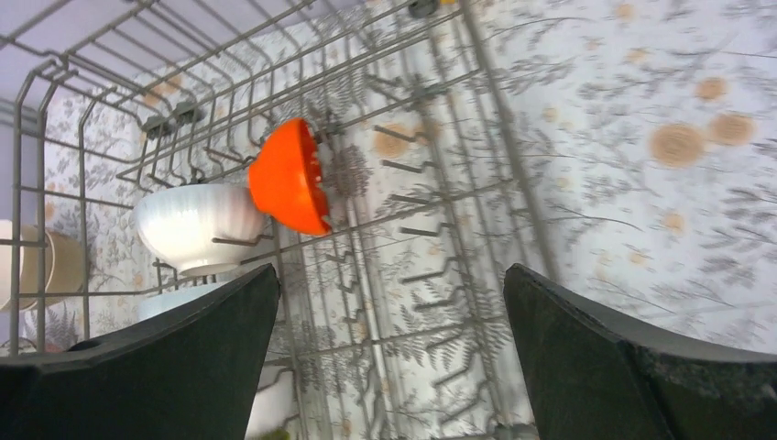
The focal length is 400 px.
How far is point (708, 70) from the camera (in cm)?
33.7
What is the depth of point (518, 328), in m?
0.133
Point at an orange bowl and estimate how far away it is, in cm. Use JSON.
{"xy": [291, 176], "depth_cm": 33.1}
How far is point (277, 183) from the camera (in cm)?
33.7
